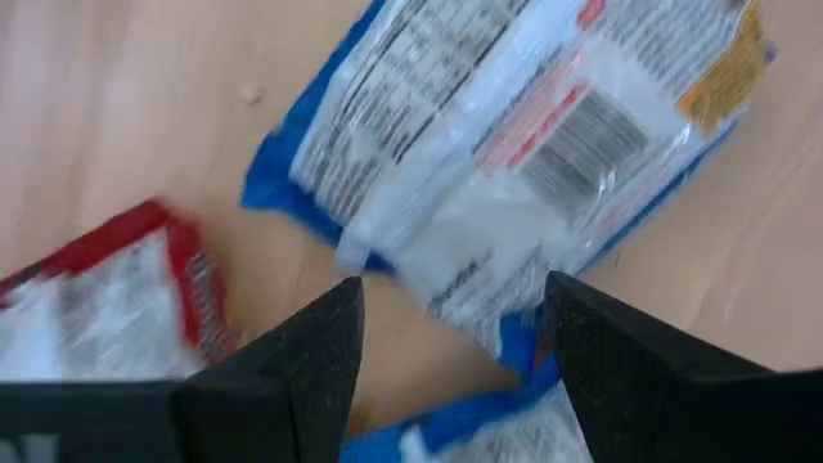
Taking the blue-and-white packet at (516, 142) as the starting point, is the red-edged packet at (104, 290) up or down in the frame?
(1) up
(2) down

2

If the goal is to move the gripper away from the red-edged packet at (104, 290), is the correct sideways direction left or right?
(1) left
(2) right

2

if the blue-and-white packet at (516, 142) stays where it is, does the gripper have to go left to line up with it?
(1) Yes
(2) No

2

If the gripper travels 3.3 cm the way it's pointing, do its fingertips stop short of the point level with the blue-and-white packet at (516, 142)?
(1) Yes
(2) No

2

